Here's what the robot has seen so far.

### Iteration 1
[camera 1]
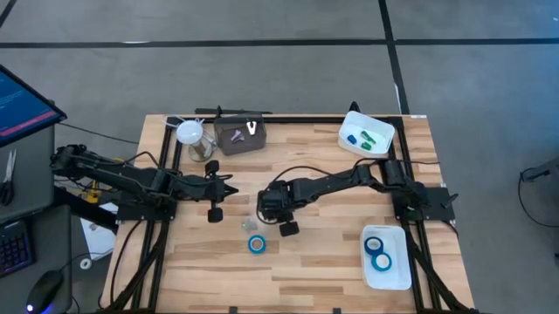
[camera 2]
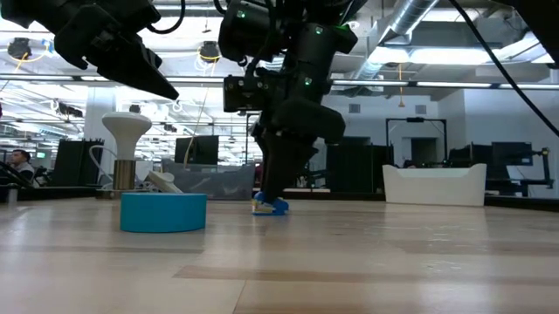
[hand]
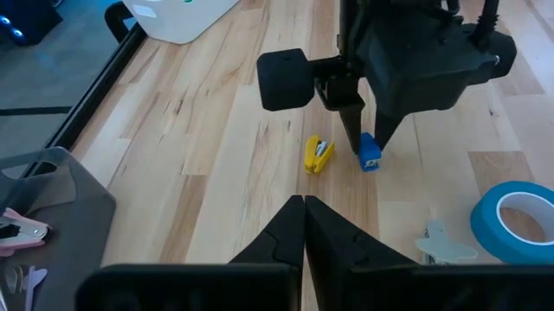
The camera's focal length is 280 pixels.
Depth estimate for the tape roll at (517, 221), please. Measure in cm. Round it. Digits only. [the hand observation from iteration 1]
23

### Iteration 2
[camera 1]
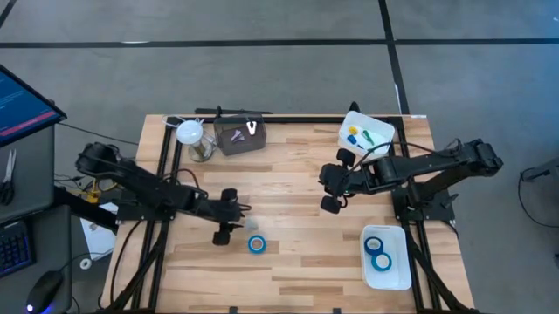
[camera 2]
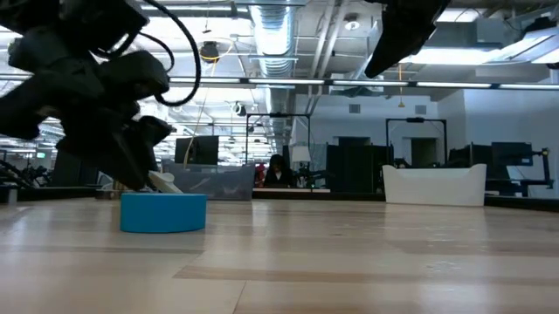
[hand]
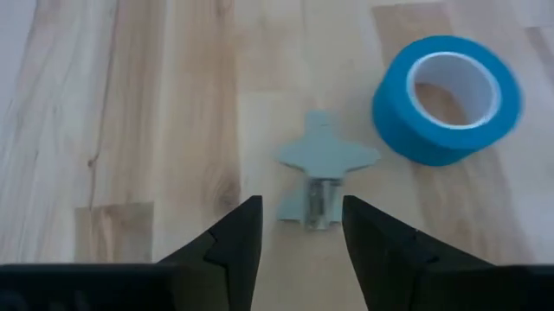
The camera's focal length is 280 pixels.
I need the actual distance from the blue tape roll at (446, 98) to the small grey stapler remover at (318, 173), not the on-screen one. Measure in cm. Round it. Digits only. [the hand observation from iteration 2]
10
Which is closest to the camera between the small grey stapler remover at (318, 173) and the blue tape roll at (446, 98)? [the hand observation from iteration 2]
small grey stapler remover
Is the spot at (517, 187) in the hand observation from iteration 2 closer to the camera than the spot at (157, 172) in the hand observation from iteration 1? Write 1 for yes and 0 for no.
1
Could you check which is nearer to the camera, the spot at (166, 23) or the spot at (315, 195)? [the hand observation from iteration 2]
spot at (315, 195)
